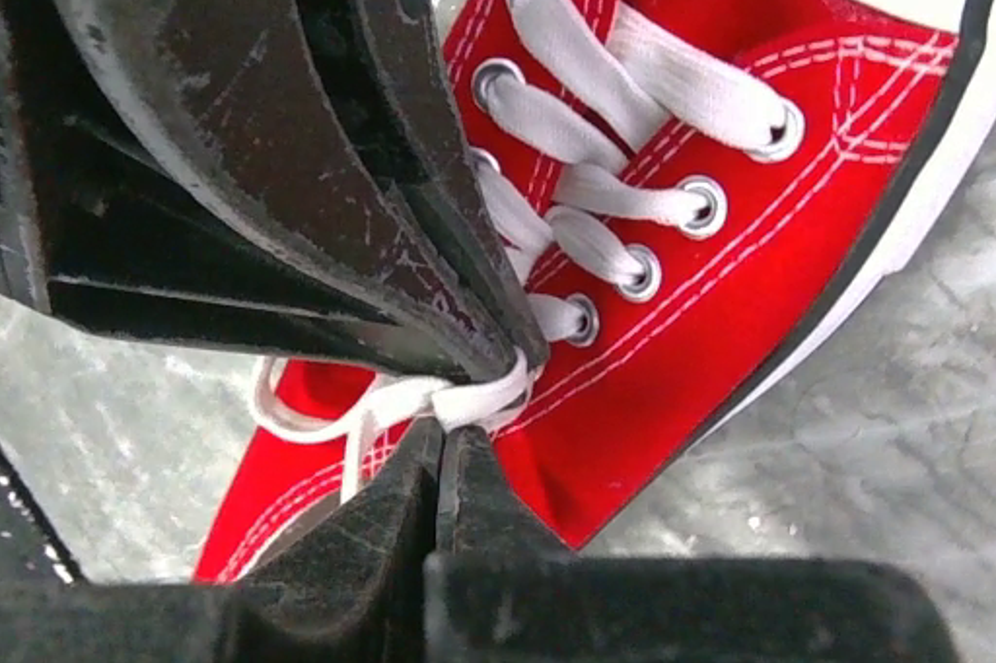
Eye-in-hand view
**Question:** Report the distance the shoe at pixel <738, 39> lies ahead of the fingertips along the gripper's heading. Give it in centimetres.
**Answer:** 3.7 cm

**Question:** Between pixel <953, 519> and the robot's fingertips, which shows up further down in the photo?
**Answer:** Pixel <953, 519>

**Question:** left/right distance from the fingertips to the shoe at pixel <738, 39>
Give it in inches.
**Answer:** Right 1.8 in

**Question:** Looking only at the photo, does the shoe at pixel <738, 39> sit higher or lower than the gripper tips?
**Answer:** Higher

